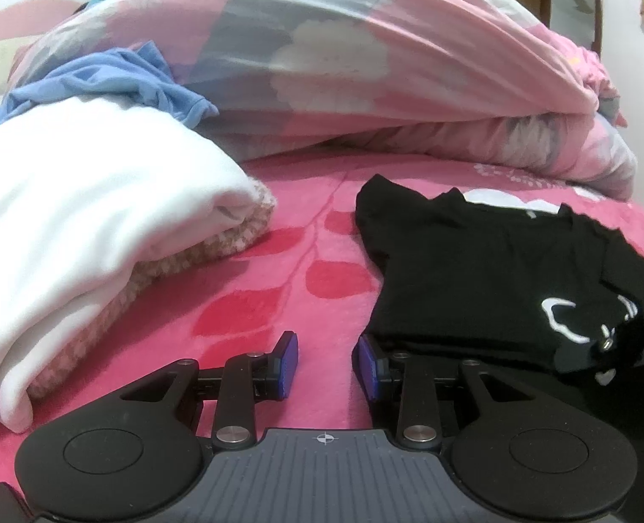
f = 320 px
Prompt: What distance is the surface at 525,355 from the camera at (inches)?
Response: about 5.6in

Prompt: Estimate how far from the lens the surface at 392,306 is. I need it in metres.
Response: about 0.169m

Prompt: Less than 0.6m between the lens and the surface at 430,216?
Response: yes

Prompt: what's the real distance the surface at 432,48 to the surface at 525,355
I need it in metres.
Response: about 0.310m

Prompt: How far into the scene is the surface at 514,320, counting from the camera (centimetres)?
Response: about 16.1cm

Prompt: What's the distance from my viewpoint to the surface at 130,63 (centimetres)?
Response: about 22.8cm

